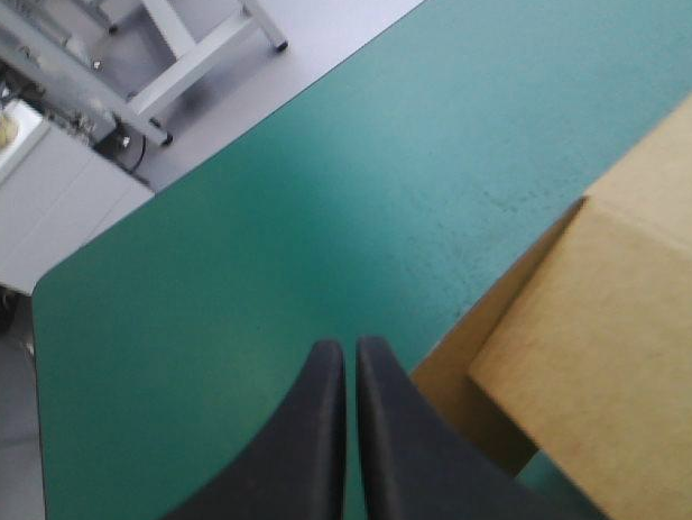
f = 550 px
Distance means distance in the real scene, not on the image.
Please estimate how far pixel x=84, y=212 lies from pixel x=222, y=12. I get 100.7 centimetres.
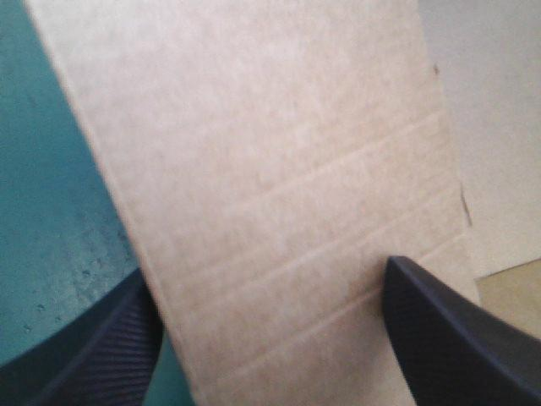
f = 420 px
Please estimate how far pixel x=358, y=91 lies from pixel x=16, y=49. I get 17.5 centimetres.
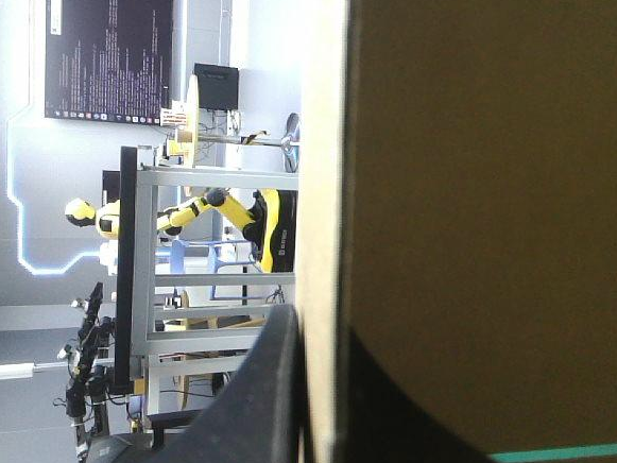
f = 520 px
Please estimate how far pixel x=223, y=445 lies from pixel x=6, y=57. I get 502.8 centimetres.
